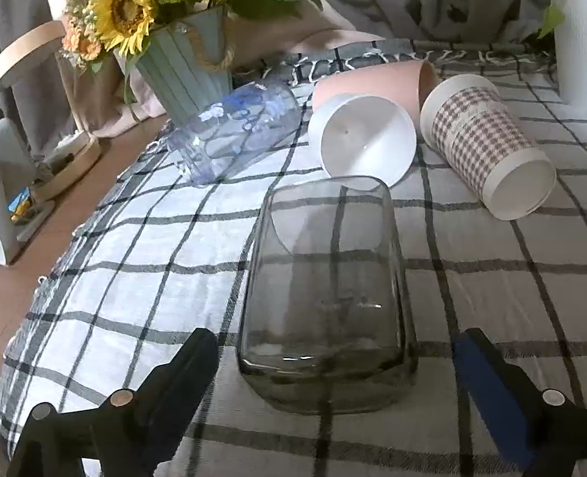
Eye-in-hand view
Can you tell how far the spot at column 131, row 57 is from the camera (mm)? Looks like 286 mm.
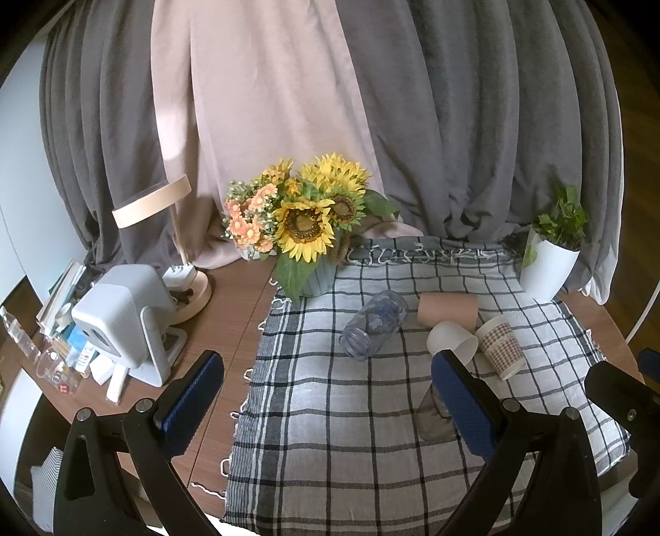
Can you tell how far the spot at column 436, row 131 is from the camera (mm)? Looks like 407 mm.
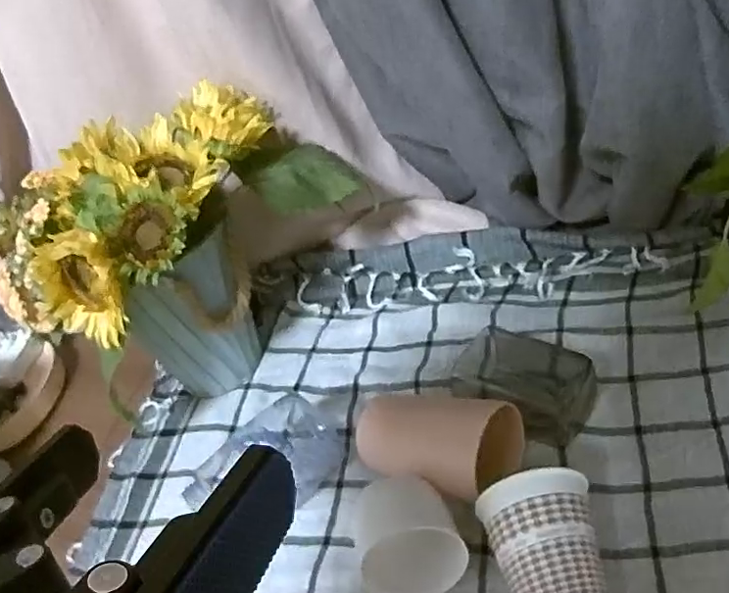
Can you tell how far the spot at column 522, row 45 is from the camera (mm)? Looks like 450 mm.
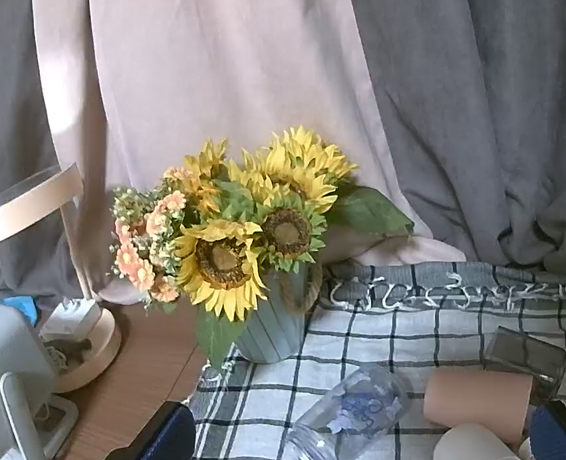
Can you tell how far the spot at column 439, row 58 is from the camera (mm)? Looks like 409 mm.
